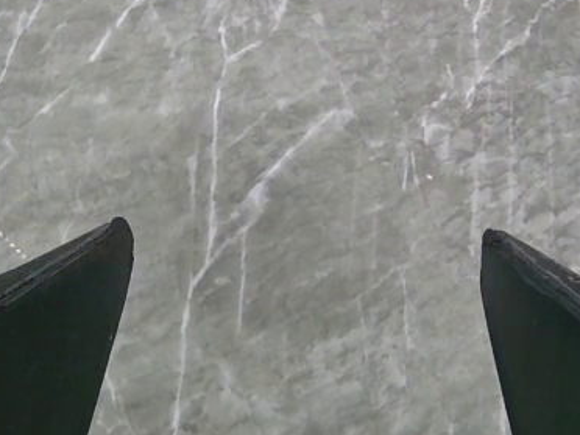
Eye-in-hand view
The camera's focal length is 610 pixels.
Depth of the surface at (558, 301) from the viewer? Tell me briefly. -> 3.8 inches from the camera.
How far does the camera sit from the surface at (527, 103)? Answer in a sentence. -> It's 17.8 inches away.
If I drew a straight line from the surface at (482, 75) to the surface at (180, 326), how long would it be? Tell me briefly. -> Roughly 11.2 inches.
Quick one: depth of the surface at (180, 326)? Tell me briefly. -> About 13.6 inches.
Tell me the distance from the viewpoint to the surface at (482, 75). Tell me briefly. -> Roughly 17.6 inches.
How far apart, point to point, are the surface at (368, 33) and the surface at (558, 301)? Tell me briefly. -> Around 14.4 inches, point to point.
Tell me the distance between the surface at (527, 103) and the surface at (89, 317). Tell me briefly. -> 16.0 inches or so.
